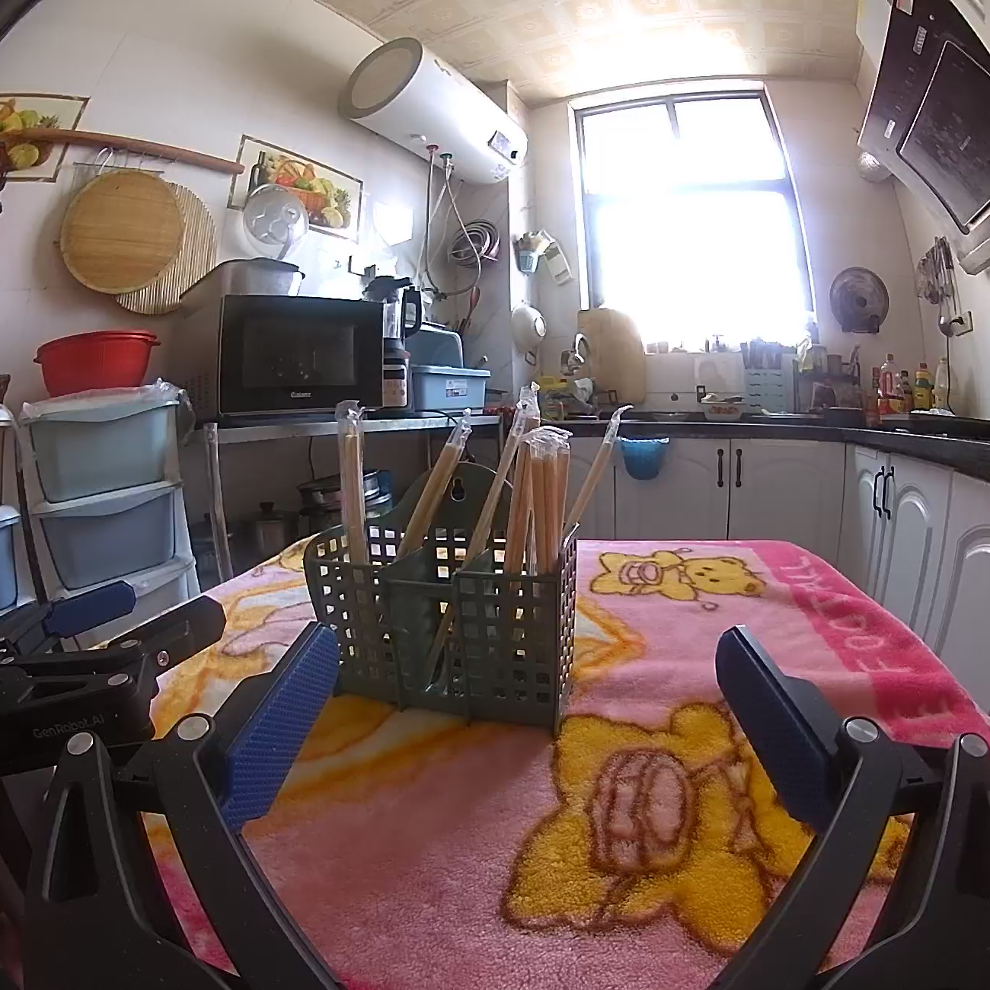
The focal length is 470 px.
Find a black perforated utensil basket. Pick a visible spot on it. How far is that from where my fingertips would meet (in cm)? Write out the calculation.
Where the fingertips would meet: pixel (530, 630), depth ≈ 12.9 cm
Black perforated utensil basket: pixel (508, 654), depth ≈ 26.7 cm
Forward = object depth - fingertip depth = 26.7 - 12.9 = 13.8 cm
Right of the fingertips ≈ -1.2 cm
Down from the fingertips ≈ 5.4 cm
Straight-line distance = √(forward² + right² + down²) = √(13.8² + (-1.2)² + 5.4²) = 14.9 cm
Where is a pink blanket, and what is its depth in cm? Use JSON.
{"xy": [436, 851], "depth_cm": 17.2}
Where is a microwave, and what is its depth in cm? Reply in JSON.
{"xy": [246, 356], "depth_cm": 80.4}
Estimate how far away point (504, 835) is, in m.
0.184
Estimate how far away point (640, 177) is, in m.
2.006
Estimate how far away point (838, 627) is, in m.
0.355
